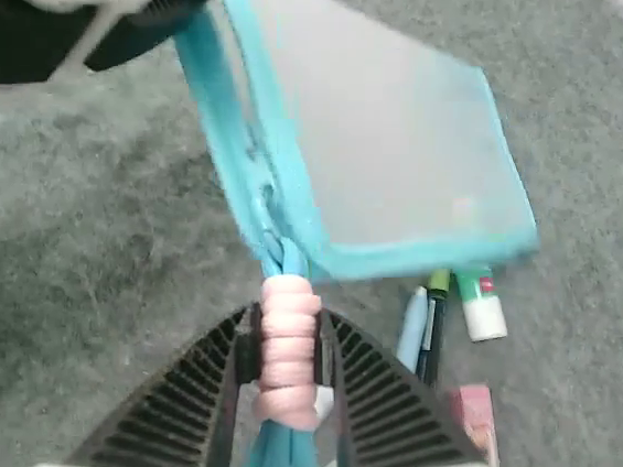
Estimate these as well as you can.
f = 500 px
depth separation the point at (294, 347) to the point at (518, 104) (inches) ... 8.5
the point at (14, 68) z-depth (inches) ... 5.1
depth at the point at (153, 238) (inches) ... 9.9
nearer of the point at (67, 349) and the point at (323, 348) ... point at (323, 348)
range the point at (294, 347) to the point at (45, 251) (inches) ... 6.5
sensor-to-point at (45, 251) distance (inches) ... 9.4
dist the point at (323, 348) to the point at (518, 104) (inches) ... 11.4
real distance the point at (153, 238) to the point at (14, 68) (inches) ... 5.1
